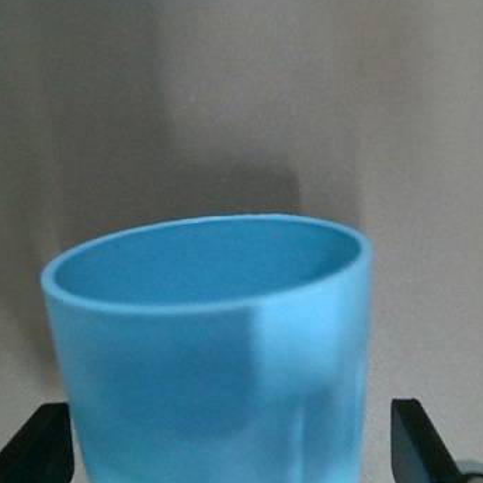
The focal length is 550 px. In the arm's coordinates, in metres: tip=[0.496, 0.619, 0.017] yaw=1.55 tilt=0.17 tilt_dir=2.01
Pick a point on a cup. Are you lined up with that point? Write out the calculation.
Cup: at (211, 371)
Spot straight below the gripper: (233, 416)
Offset right in the image ≈ -0.009 m
Offset up in the image ≈ 0.029 m
Image right, in the arm's axes = (cos(yaw), sin(yaw)) = (cos(1.55), sin(1.55)) = (0.021, 1.000)
Image up, in the arm's axes = (-sin(yaw), cos(yaw)) = (-1.000, 0.021)
Move = offset right × image right + offset up × image up = -0.009 × (0.021, 1.000) + 0.029 × (-1.000, 0.021) = (-0.029, -0.008) m
Target = tip + move = (0.496, 0.619) + (-0.029, -0.008) = (0.467, 0.611) m
Length of the move = √((-0.029)² + (-0.008)²) = 0.030 m
Lined up (within 0.02 m)? 0.030 ≥ 0.02, so no
